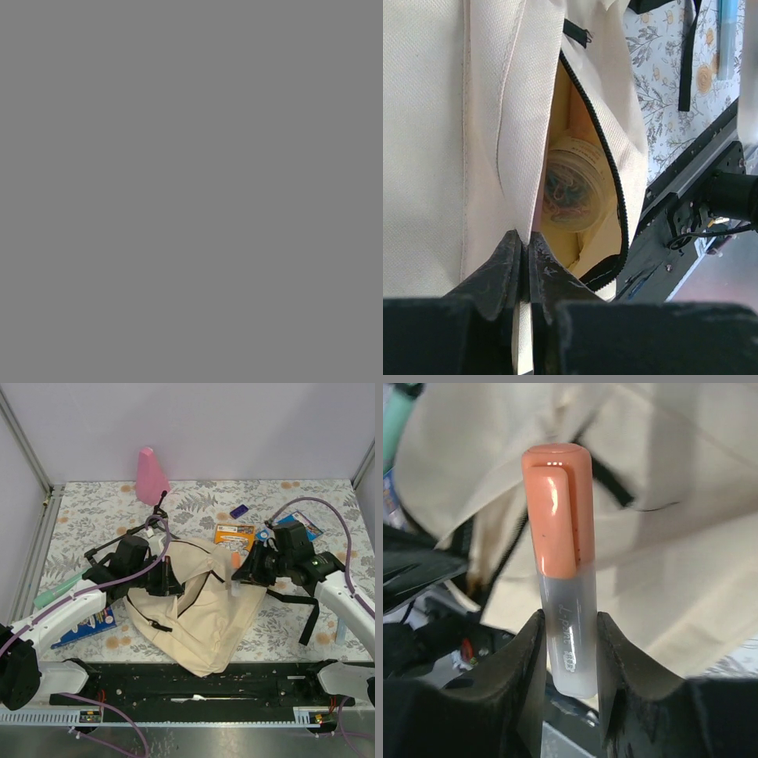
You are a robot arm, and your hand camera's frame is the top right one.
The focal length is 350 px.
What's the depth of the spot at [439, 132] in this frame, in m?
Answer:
The camera is 0.248 m from the spot at [439, 132].
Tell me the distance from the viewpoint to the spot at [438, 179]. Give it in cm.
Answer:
Maybe 25.1 cm.
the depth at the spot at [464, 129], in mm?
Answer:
Somewhere near 256 mm.
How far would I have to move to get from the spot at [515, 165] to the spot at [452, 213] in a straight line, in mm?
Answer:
About 147 mm apart.
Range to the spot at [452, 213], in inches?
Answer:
About 10.3 in from the camera.
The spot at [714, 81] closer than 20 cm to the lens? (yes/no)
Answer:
No
